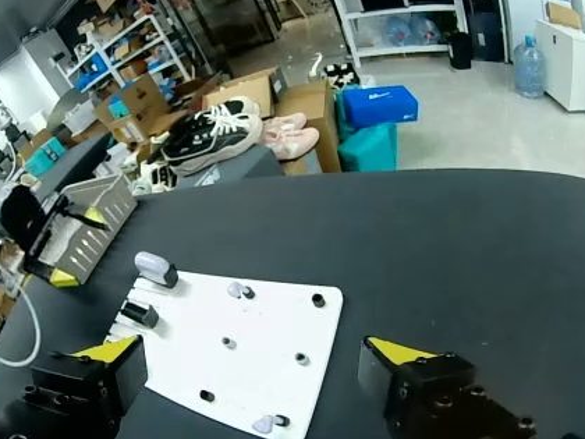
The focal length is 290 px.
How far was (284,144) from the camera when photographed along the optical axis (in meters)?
0.90

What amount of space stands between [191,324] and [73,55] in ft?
18.48

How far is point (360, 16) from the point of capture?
90.70 inches

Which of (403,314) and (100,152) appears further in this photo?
(100,152)

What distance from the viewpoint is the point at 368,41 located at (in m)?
2.63

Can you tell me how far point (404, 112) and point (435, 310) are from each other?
1.19m

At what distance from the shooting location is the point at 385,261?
302 millimetres

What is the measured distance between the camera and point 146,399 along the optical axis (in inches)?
10.15

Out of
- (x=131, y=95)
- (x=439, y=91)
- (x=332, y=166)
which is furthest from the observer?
(x=131, y=95)

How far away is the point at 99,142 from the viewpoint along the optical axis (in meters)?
1.28

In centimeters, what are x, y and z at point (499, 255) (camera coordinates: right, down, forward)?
(22.4, 3.5, 25.7)

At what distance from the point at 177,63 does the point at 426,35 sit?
280.9 centimetres

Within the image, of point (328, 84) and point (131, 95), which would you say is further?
point (131, 95)

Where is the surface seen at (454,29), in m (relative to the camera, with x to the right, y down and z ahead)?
(1.657, -1.847, 2.119)

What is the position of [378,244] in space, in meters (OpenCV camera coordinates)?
(0.097, 0.027, 0.320)

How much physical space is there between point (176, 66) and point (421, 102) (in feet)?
9.52

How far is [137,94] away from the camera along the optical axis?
92.09 inches

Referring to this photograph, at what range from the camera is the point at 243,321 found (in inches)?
11.60

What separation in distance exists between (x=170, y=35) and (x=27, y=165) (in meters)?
2.37

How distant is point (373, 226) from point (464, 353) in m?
0.18

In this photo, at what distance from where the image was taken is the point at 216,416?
0.23 meters

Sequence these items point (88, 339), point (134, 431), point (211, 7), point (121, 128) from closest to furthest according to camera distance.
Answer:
point (134, 431) < point (88, 339) < point (121, 128) < point (211, 7)

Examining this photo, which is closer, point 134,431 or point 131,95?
point 134,431
